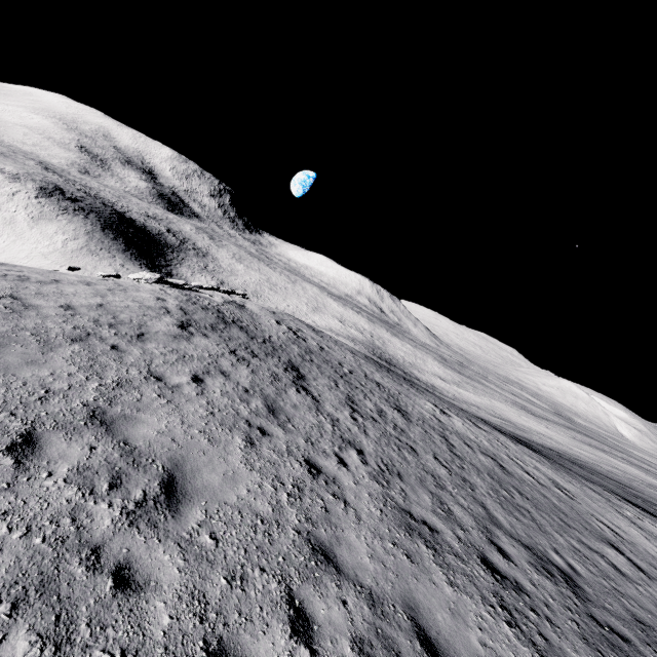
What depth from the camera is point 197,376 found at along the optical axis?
854 centimetres

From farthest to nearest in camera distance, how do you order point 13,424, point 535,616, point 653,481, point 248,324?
point 653,481 → point 248,324 → point 535,616 → point 13,424

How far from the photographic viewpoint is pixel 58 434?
4.71 m

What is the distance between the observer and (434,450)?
11898mm

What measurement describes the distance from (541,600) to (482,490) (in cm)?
408

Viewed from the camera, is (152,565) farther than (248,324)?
No

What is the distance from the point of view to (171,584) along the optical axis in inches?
140

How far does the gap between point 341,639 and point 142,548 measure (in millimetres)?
2553

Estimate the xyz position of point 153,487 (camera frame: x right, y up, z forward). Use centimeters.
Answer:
(-247, -224, 463)

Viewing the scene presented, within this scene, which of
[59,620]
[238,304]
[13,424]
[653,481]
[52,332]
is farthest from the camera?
[653,481]

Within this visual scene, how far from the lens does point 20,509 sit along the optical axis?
3545mm

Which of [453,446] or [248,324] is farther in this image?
[248,324]

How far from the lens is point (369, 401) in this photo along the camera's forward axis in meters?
13.8

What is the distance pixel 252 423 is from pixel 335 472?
2.18m

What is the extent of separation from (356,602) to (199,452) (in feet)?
11.0

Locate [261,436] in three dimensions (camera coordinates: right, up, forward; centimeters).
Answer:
(-148, -238, 721)

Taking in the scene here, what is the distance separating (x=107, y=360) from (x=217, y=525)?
4703 mm

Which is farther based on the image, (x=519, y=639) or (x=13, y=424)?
(x=519, y=639)

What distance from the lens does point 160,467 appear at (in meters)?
5.04

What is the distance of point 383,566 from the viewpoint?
17.4ft

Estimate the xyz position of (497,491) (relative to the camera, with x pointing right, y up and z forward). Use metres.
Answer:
(5.64, -5.43, 10.97)

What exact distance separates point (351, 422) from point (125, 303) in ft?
28.4

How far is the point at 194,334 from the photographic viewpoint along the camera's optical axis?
11.5 m
